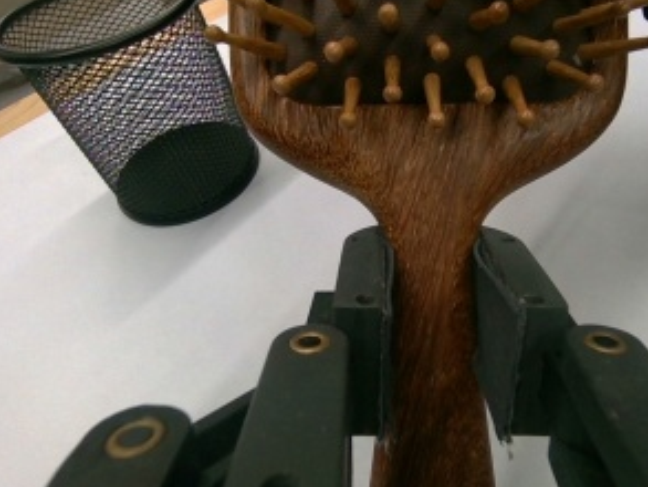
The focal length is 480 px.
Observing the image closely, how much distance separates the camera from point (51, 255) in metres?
0.271

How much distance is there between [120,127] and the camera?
0.729ft

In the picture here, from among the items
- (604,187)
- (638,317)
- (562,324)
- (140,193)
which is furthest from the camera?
(140,193)

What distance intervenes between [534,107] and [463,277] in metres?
0.032

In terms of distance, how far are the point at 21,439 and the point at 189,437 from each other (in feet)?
0.604

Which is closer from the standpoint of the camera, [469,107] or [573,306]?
[469,107]

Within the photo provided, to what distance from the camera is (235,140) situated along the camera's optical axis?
25.9 centimetres

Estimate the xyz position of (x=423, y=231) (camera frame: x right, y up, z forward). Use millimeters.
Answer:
(18, 2, 83)

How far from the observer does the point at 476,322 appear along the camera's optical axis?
81 millimetres

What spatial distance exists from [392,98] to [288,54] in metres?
0.020

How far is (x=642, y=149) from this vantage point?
22.1 centimetres

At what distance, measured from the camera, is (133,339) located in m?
0.221

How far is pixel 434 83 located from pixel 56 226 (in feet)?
0.877

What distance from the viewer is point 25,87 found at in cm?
182.7

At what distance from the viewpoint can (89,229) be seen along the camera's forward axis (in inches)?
10.96

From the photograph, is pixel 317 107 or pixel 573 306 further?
pixel 573 306

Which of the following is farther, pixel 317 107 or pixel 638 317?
pixel 638 317

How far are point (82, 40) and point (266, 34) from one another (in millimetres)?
210

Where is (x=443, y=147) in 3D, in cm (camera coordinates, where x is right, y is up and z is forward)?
(2.1, 1.6, 8.0)

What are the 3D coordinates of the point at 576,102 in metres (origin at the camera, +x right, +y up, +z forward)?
(0.044, 0.024, 0.078)

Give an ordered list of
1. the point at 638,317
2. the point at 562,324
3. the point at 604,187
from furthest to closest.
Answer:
the point at 604,187
the point at 638,317
the point at 562,324

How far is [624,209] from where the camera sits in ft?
0.662

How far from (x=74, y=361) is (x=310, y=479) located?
0.676 ft
